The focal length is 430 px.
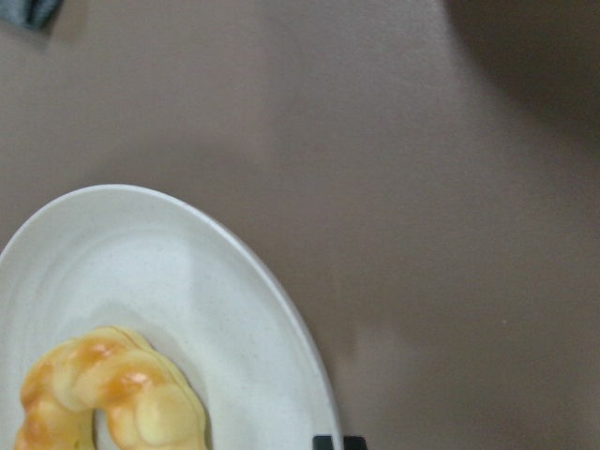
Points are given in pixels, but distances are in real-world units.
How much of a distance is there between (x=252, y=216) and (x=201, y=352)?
66mm

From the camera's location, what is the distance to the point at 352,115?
7.53 inches

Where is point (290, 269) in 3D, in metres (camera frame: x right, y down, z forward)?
(-0.005, 0.021, 0.197)

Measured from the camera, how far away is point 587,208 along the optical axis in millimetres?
172

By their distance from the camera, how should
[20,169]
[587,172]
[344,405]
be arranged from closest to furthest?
[587,172], [344,405], [20,169]

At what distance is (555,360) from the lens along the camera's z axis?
0.580ft

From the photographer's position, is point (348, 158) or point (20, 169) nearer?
point (348, 158)

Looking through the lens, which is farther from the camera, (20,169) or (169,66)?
(20,169)

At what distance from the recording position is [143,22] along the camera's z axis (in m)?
0.214

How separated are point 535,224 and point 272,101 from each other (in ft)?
0.409

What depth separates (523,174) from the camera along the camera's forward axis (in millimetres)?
177

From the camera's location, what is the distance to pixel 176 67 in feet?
0.692

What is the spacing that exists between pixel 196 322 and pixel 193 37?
13.4 centimetres

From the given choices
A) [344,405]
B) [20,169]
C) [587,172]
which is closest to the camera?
[587,172]

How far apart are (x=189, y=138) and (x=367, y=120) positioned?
0.085 meters

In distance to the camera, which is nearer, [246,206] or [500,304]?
[500,304]

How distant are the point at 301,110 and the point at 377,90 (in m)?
0.035

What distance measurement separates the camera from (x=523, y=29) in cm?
17.4

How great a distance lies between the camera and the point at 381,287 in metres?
0.190

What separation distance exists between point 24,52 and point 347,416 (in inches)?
9.83

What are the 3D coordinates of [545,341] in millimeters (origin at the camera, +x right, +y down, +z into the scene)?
(100, 48, 177)

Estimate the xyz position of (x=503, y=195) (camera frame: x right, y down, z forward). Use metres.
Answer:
(0.083, -0.012, 0.179)

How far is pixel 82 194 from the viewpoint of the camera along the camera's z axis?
0.189 meters
